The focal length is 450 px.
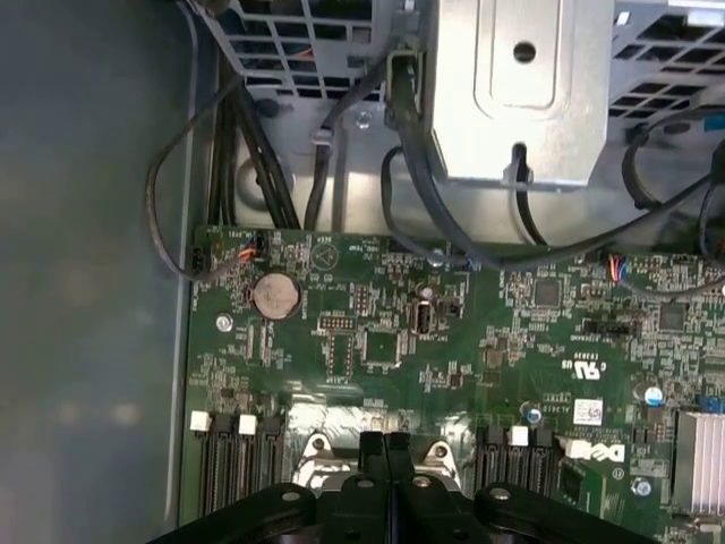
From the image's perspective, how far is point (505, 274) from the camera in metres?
0.20

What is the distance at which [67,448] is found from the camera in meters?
0.13

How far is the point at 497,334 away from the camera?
8.05 inches

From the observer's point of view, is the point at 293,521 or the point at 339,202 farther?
the point at 339,202

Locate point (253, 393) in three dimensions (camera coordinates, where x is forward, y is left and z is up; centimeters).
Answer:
(20.5, 4.9, -5.3)

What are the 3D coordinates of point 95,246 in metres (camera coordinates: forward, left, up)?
(0.134, 0.079, 0.009)

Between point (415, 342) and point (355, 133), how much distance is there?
10.4 cm

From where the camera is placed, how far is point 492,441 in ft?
0.62

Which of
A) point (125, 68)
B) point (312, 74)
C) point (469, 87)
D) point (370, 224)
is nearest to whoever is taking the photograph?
point (469, 87)

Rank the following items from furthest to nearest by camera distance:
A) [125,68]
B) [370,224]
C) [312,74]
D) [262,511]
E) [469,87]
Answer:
[370,224] > [312,74] > [125,68] > [469,87] > [262,511]

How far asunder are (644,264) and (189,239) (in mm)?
207

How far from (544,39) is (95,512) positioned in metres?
0.20

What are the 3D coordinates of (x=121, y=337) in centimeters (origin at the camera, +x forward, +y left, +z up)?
(15.3, 8.1, -2.1)

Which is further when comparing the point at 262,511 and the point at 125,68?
the point at 125,68

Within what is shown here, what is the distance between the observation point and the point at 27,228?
0.11 meters

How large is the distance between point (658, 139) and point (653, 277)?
0.07 m

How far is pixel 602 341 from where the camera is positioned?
204mm

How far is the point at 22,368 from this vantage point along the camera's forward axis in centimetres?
10.7

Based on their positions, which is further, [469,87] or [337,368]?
[337,368]

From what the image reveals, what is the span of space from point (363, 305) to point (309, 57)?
0.343 ft

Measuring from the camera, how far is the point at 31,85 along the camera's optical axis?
10.5 centimetres

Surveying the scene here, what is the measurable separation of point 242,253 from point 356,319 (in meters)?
0.06

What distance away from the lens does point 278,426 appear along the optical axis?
18.9cm
